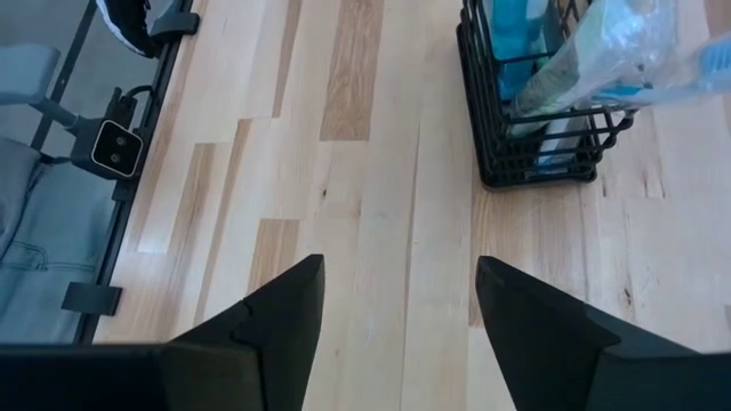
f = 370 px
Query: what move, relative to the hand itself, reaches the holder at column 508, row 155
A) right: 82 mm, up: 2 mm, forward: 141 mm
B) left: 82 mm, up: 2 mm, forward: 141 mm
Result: A
